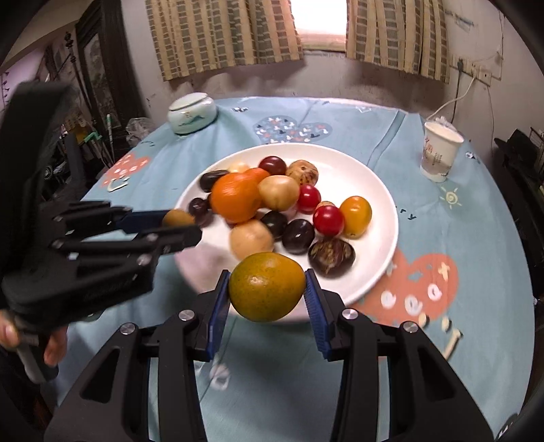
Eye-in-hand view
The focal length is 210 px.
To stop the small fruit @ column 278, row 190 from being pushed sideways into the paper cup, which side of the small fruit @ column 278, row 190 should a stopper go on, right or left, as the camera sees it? Right.
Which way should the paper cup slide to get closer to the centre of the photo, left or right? Left.
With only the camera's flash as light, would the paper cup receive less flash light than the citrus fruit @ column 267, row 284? Yes.
